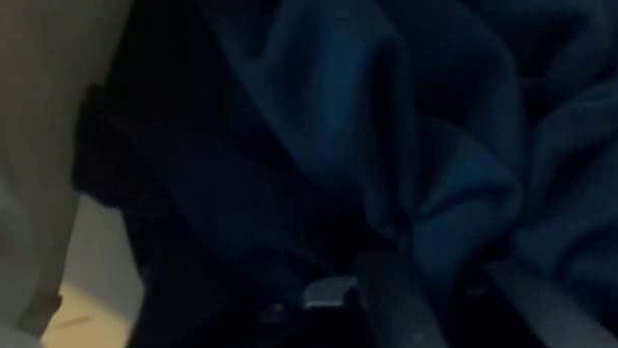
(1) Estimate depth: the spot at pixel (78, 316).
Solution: About 9.3 in.
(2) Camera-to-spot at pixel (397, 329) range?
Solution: Somewhere near 4.0 in.
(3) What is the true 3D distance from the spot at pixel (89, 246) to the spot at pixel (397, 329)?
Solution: ~5.7 in
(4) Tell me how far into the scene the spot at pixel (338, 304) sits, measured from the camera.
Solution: Maybe 4.4 in.
